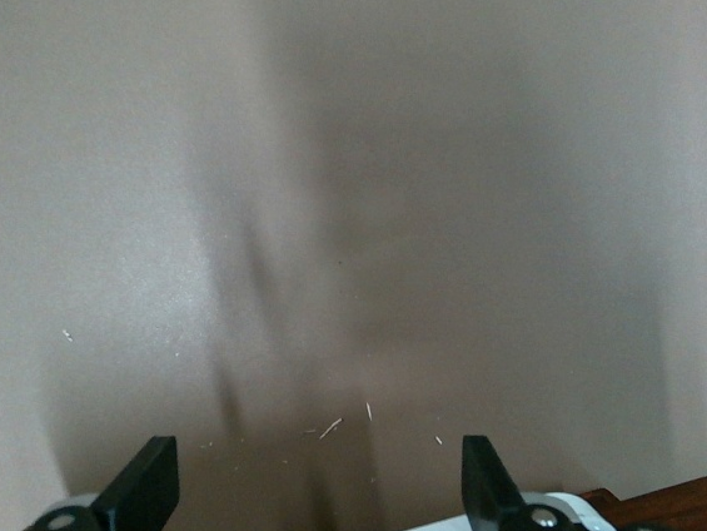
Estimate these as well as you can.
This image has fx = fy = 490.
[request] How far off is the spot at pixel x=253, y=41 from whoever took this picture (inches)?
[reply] About 9.6 inches
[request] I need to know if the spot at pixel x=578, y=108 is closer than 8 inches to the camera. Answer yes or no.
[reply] No
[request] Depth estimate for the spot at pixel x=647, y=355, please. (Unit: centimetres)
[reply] About 30.3 centimetres
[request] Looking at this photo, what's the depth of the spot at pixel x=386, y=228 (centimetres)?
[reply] About 26.8 centimetres
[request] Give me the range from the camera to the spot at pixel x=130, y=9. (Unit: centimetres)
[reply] About 23.4 centimetres
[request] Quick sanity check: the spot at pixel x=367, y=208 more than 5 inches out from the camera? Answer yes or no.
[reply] Yes
